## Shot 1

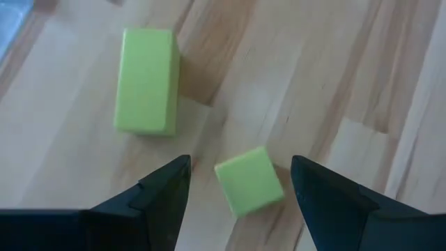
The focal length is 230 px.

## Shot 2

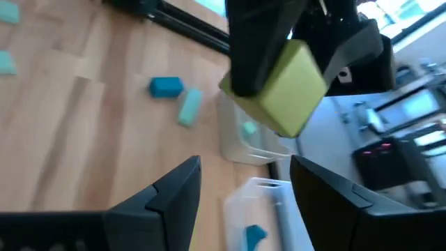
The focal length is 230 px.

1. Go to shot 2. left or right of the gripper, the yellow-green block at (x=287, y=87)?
right
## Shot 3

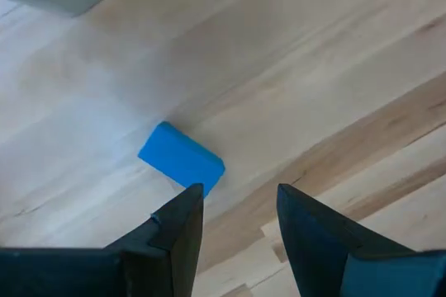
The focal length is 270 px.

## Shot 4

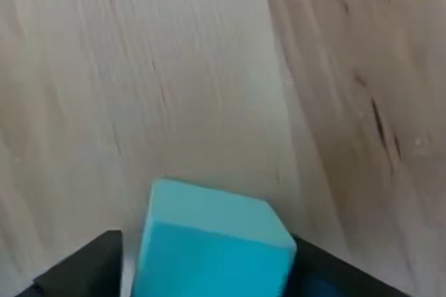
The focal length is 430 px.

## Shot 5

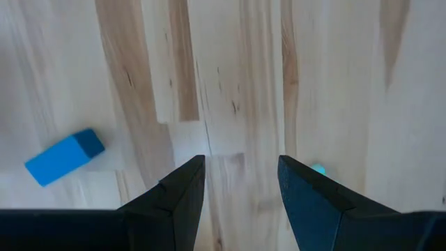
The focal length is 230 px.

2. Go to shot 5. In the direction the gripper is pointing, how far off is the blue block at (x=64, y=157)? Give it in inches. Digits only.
4
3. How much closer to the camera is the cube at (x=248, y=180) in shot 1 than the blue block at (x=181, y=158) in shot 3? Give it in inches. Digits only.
3
